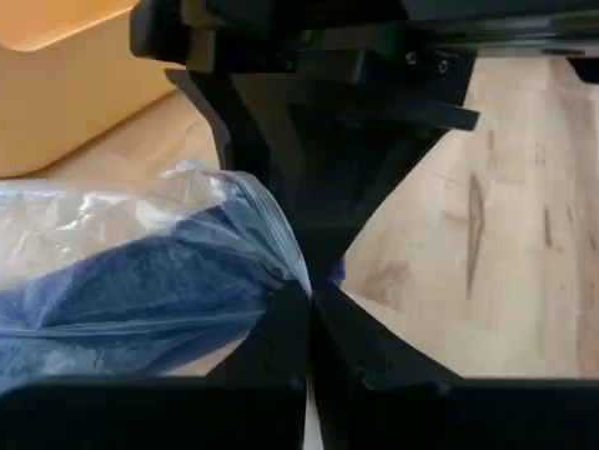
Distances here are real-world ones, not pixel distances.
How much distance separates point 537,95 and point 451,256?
0.695 ft

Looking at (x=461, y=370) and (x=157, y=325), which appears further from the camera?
(x=461, y=370)

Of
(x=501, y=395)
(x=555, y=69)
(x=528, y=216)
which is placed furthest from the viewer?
(x=555, y=69)

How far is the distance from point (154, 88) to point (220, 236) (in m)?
0.206

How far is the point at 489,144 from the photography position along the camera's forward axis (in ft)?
0.987

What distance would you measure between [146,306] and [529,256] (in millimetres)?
205

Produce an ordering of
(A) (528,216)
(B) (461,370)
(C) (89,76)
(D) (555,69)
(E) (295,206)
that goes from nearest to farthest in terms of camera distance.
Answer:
(E) (295,206) < (B) (461,370) < (C) (89,76) < (A) (528,216) < (D) (555,69)

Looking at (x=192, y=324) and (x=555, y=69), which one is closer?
(x=192, y=324)

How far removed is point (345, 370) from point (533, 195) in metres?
0.247

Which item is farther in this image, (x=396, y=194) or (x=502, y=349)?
(x=396, y=194)

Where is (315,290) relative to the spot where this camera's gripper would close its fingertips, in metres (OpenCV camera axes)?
(0.002, -0.005, -0.015)

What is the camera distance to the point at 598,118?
0.335 m

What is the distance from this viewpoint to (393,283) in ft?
0.699

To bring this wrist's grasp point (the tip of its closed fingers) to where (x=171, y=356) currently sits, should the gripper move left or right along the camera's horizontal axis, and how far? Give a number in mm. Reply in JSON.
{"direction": "left", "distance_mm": 43}

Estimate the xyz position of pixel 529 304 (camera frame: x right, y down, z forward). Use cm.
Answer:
(11.5, 4.0, 21.1)

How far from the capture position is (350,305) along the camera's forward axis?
0.282 ft

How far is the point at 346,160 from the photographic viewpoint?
0.115 m

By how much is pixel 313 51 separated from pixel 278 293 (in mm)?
60

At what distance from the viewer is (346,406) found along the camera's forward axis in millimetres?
69

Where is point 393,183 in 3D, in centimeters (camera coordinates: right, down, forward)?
(2.7, -1.2, 12.2)

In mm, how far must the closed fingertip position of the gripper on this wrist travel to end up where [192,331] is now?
42

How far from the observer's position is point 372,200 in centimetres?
12.3

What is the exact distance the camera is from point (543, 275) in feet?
0.734

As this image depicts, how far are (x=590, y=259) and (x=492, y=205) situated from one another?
58mm

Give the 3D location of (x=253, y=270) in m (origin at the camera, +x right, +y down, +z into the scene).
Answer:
(-0.014, 0.014, 0.124)

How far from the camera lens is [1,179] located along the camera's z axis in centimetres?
23.7

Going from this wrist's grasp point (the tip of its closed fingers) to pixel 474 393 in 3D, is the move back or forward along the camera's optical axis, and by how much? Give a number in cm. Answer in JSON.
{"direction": "back", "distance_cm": 7.5}
